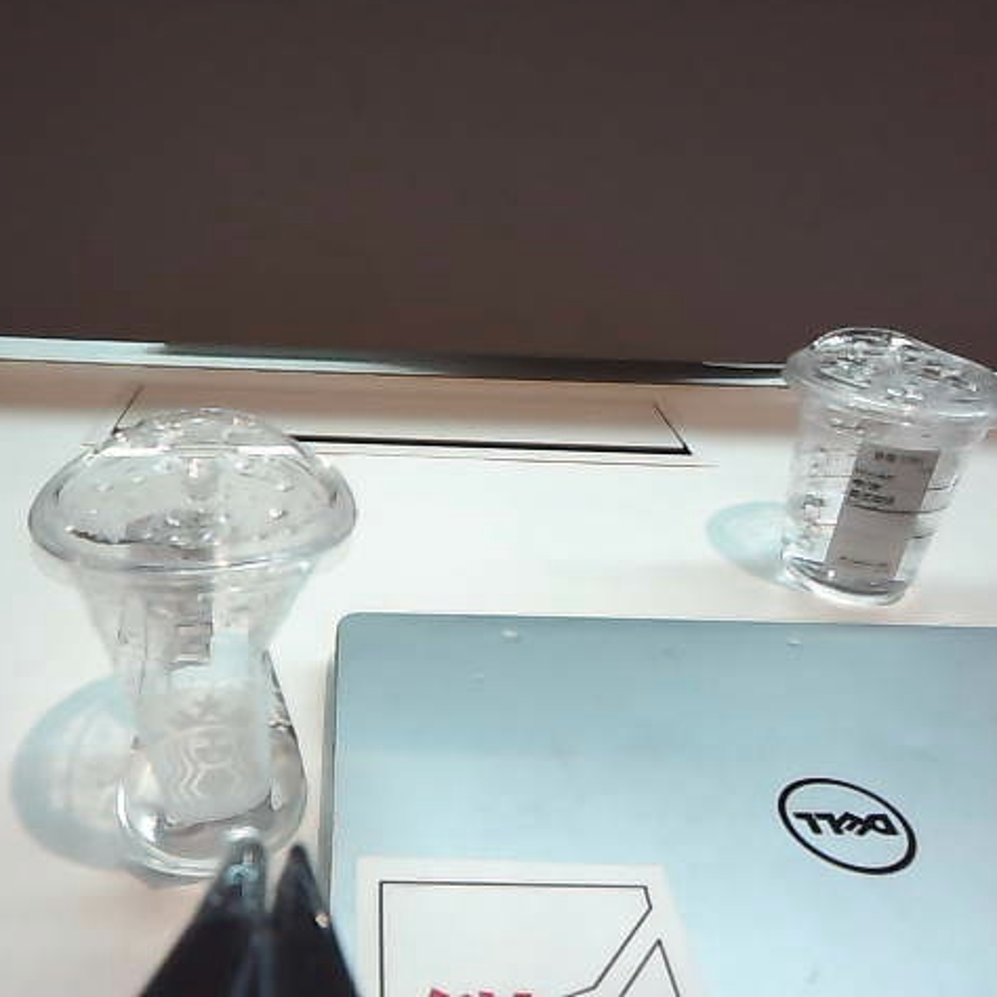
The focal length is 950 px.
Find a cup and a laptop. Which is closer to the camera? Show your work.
Cup: at (899, 409), depth ≈ 40.7 cm
Laptop: at (815, 781), depth ≈ 32.0 cm
Compare the depths: 32.0 < 40.7
Answer: laptop
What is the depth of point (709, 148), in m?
0.652
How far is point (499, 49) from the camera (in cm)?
62.2
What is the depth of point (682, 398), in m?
0.714
